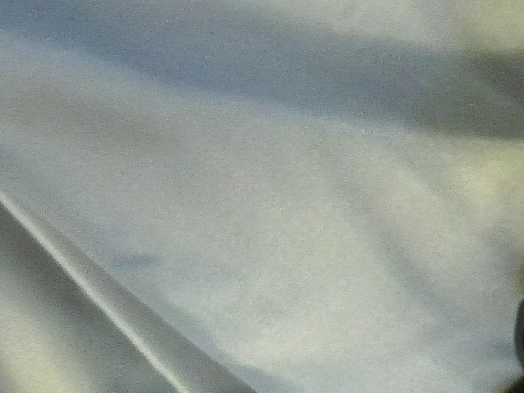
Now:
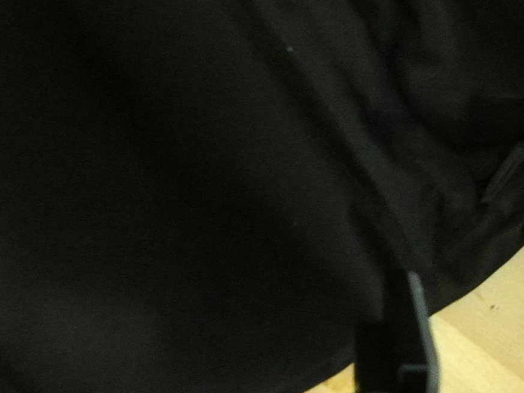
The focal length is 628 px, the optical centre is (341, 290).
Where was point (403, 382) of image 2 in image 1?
on the gripper
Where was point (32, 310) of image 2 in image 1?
out of view
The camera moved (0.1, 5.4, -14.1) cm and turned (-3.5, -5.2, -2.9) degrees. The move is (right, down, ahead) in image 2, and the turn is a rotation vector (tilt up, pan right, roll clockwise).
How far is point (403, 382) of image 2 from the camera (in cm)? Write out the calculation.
In image 1: it moves with the camera, so can't triangulate
Depth by eye ≈ 10.9 cm
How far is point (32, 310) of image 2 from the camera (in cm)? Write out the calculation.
In image 1: out of view, so can't triangulate
Depth by eye ≈ 27.7 cm
